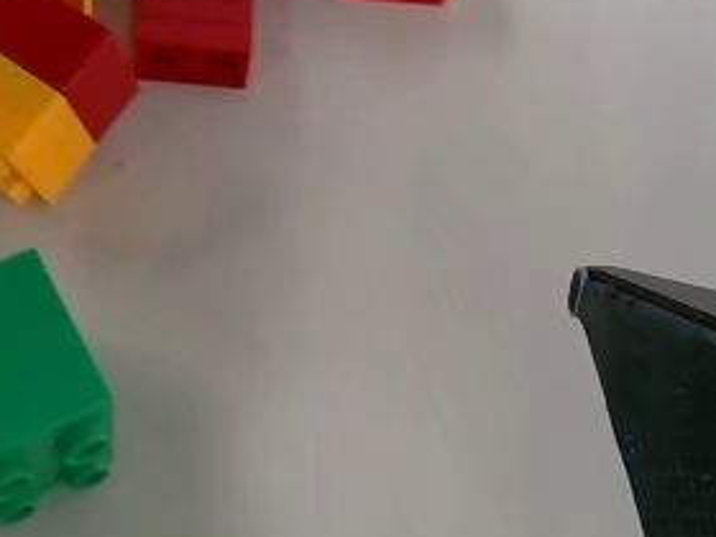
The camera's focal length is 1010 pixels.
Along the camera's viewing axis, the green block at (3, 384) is 0.170 metres out.
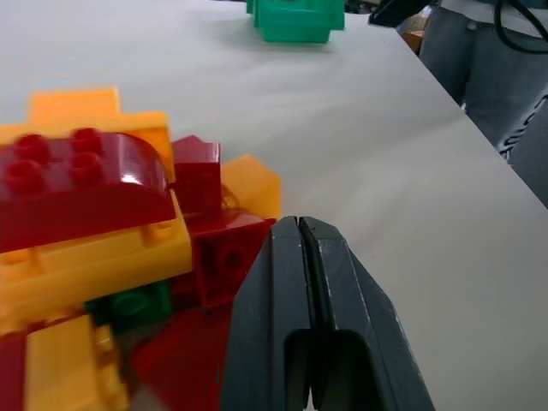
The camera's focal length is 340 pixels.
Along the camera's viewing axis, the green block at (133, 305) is 0.124 metres out.
